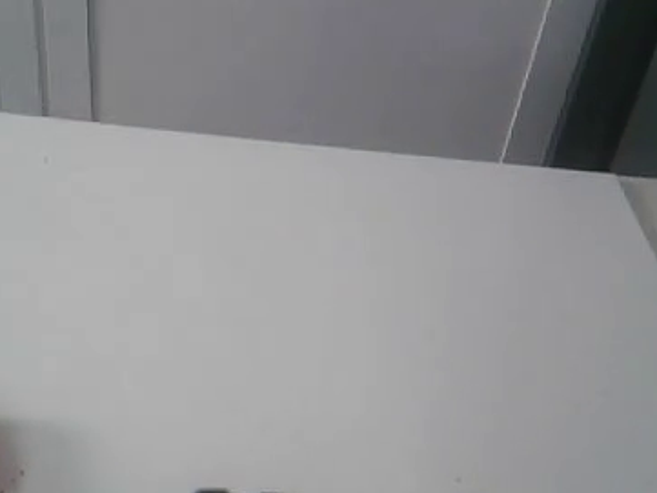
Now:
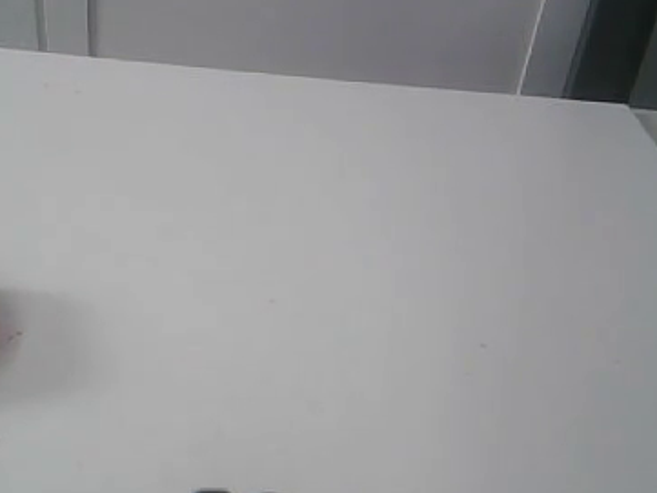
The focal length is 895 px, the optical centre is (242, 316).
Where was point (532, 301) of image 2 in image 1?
[510, 425]
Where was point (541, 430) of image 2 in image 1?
out of view
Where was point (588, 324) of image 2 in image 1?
[562, 453]
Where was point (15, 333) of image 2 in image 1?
[19, 472]
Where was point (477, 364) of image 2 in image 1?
out of view
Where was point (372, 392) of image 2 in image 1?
out of view
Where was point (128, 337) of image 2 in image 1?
[125, 475]
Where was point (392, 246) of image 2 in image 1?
[378, 359]
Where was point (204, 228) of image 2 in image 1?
[199, 340]
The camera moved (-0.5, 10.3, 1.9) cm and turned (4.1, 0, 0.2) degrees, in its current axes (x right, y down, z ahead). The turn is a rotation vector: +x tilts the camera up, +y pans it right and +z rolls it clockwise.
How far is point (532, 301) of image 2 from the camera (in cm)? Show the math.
Same point in image 1: (510, 425)
Lens distortion: small
Without the rotation = (510, 425) rotated by (-4.1, 0, -0.2) degrees = (514, 490)
Parallax in y = 490 - 301 = 189 px
Pixels from centre = 490 - 316 = 174 px
Depth = (focal length * move down - pixels from centre * move ahead) / parallax = (895 * 10.3 - 174 * 1.9) / 189 = (9218.5 - 330.6) / 189 = 8887.9 / 189 = 47.0 cm
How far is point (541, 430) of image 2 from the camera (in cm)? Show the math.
Same point in image 1: out of view, so can't triangulate
Depth by eye: about 39.4 cm
